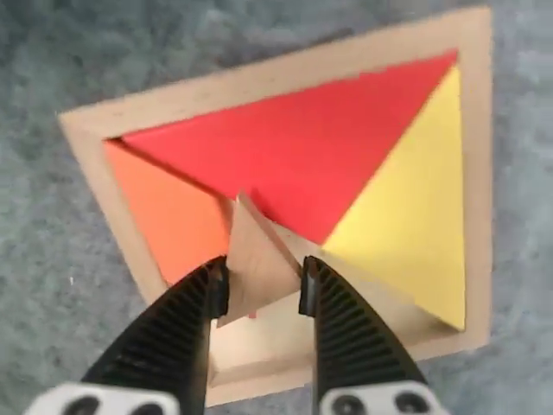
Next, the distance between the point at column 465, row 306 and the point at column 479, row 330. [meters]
0.015 m

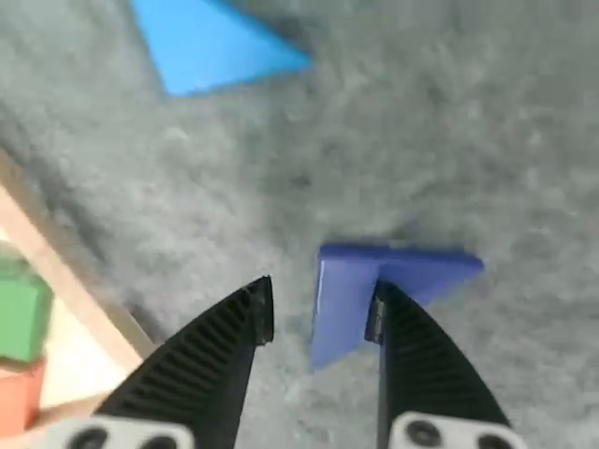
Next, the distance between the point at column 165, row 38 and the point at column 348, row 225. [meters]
0.067 m

